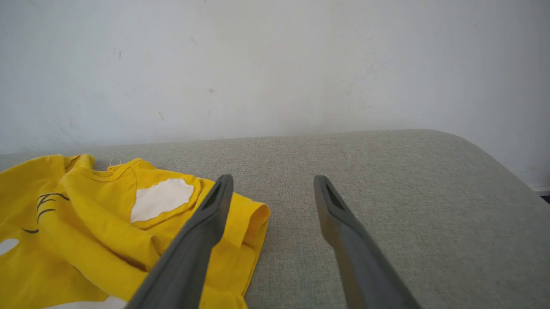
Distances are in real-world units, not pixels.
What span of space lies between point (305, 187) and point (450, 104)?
1.232ft

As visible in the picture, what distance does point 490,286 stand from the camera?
15.0 cm

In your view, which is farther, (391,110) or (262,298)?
(391,110)

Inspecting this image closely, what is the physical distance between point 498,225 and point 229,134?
43.7 cm

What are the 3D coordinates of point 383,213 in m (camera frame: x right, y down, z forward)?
(0.112, 0.061, 0.214)

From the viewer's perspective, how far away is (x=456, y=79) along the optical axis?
0.378 meters

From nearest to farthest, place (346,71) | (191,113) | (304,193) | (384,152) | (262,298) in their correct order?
(262,298) → (304,193) → (384,152) → (346,71) → (191,113)

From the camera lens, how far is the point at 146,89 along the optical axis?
1.379 ft

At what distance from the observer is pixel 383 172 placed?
0.265 metres

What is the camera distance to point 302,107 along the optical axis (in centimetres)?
42.7

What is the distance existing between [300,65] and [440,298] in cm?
35.8

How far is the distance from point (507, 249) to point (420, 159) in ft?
0.438

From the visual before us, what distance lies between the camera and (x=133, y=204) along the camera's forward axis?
22.2 cm

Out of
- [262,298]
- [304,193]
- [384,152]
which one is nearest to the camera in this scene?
[262,298]

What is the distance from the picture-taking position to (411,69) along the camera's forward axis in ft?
1.224

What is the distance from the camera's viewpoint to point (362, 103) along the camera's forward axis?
1.367 ft

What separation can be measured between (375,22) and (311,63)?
11.6 centimetres

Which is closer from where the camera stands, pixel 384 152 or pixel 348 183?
pixel 348 183

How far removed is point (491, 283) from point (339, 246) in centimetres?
17.6

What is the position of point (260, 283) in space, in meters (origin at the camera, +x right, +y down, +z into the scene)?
(-0.009, 0.102, 0.166)

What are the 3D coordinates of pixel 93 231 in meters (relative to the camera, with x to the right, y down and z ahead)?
(-0.156, 0.068, 0.180)

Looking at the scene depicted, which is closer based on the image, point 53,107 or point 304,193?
point 304,193

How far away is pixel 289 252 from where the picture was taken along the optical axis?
184 mm
